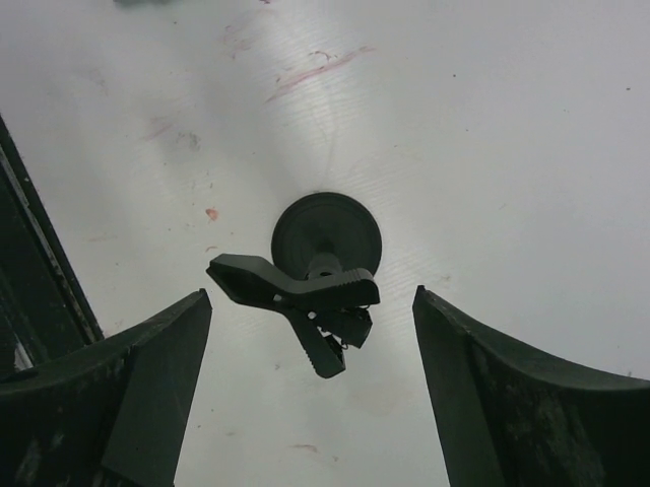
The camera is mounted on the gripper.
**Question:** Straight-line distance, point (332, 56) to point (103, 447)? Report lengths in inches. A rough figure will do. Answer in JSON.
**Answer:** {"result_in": 15}

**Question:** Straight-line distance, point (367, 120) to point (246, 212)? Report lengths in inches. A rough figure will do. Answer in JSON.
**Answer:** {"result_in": 6}

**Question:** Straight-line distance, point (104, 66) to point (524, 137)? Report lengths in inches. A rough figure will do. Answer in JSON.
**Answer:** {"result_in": 16}

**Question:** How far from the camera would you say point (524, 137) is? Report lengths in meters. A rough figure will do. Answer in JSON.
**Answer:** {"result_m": 0.39}

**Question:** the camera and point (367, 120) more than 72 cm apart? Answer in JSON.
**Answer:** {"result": false}

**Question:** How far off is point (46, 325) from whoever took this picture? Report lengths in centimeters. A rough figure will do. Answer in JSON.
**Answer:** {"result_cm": 42}

